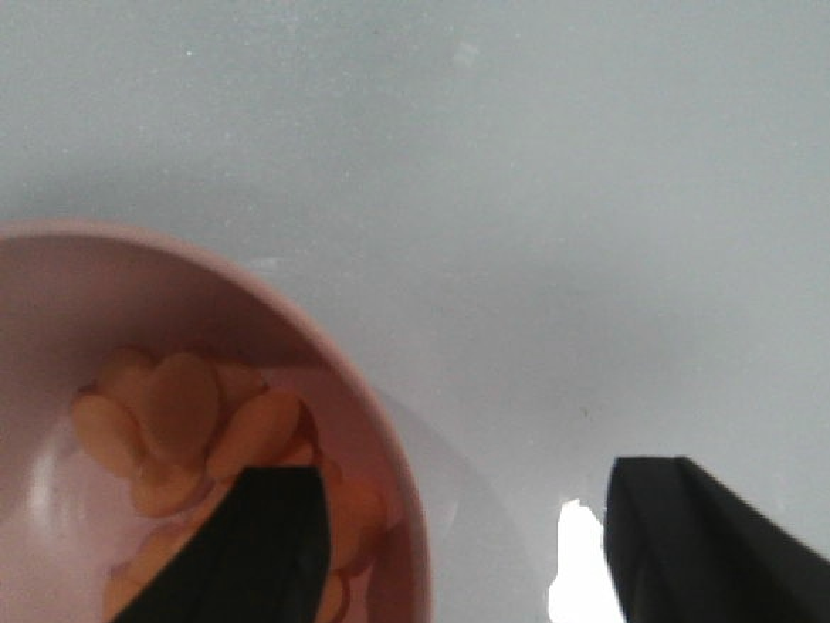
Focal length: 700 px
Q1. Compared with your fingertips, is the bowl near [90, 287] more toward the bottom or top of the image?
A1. The bowl near [90, 287] is closer to the top edge than the fingertips.

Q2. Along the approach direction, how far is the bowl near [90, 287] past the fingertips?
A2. Looks like 0.042m.

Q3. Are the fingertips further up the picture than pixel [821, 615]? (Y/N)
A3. Y.

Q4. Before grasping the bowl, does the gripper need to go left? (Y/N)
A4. Y

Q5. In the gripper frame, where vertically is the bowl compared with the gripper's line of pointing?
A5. Around 0.026m up, I think.

